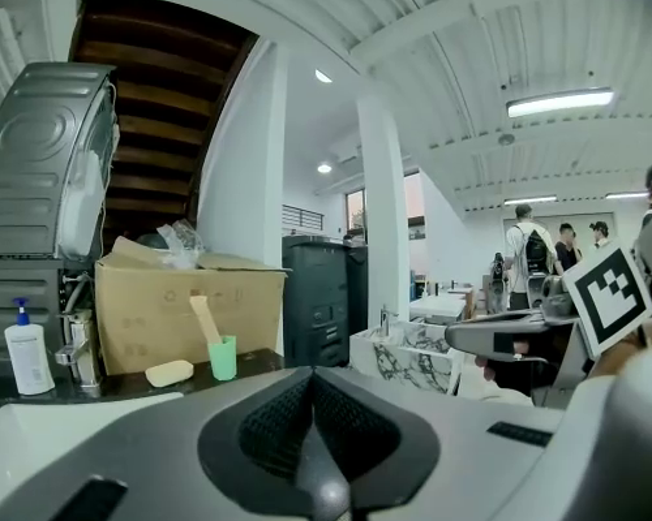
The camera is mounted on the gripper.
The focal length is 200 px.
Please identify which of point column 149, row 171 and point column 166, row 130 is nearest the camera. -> point column 166, row 130
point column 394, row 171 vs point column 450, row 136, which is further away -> point column 450, row 136
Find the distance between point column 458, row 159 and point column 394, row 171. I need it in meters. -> 2.38 meters
